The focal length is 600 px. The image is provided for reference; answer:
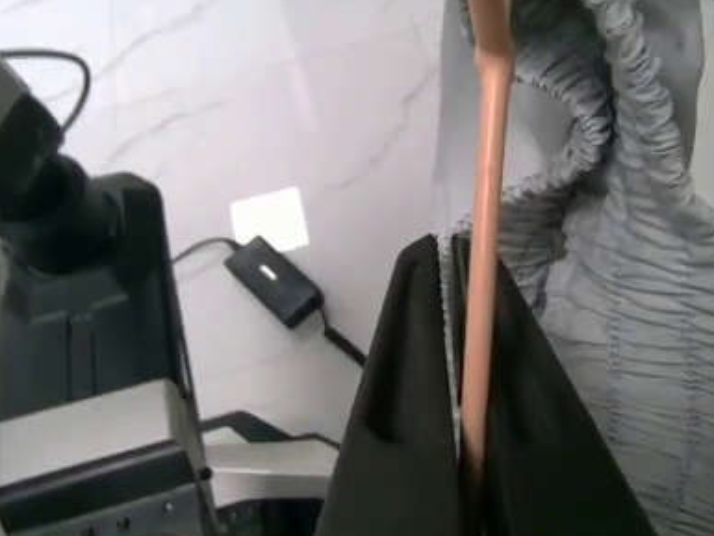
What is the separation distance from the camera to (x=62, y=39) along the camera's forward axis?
1756 mm

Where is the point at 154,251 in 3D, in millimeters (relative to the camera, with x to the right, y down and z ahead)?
(-179, -15, 544)

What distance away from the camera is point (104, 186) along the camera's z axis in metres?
0.562

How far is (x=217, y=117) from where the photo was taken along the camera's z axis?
1535mm

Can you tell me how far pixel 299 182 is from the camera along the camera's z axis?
1.402 meters

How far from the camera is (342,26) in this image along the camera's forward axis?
5.321 feet

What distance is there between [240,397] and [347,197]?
498 millimetres

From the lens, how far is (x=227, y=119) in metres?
1.527

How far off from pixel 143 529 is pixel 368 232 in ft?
3.031

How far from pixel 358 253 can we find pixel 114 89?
0.858m

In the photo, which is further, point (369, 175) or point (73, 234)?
point (369, 175)

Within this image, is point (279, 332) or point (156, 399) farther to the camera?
point (279, 332)

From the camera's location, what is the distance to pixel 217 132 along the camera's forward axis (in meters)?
1.512

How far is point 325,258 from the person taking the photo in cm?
129.8

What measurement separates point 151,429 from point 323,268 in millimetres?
841

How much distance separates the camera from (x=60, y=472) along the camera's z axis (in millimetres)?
453

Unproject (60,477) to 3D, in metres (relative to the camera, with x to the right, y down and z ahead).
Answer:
(-0.219, 0.156, 0.452)

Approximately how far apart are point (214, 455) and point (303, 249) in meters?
0.556

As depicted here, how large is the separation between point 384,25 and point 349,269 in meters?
0.735

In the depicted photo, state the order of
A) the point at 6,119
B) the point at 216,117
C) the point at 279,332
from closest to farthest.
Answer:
the point at 6,119 < the point at 279,332 < the point at 216,117

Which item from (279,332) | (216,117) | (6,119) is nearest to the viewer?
(6,119)

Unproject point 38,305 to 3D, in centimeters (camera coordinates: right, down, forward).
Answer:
(-27.0, 3.1, 52.1)
